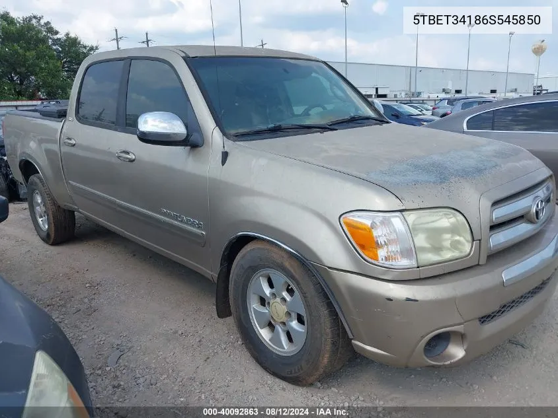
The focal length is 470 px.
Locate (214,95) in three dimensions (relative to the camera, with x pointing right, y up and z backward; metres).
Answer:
(-0.41, 0.73, -3.01)

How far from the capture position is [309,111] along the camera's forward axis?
3283 mm

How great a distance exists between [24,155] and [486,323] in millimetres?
4790

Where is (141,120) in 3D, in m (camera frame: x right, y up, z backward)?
(-0.83, 0.53, -2.82)

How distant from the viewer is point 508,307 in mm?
2247

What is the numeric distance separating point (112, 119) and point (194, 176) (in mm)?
1307

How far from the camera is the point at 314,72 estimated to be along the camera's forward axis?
12.2ft

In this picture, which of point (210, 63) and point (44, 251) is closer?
point (210, 63)

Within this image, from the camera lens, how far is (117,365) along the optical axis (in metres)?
2.87

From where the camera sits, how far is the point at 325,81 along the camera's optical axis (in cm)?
370

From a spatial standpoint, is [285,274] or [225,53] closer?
[285,274]

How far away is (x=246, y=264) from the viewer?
2.58 meters

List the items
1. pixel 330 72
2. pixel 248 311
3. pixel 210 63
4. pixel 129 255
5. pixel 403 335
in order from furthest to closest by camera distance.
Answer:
pixel 129 255 → pixel 330 72 → pixel 210 63 → pixel 248 311 → pixel 403 335

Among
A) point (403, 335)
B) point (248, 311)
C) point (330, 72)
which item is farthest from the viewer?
point (330, 72)

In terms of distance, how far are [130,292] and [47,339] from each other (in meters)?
2.32

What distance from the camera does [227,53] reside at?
339cm

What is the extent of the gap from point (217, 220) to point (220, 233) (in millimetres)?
79

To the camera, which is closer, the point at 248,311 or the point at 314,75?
the point at 248,311

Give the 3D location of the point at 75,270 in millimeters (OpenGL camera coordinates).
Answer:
(-1910, -578, -4424)

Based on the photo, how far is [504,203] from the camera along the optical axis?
7.42ft

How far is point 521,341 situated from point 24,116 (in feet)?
16.8

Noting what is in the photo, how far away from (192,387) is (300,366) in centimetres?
65

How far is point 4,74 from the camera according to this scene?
120 feet
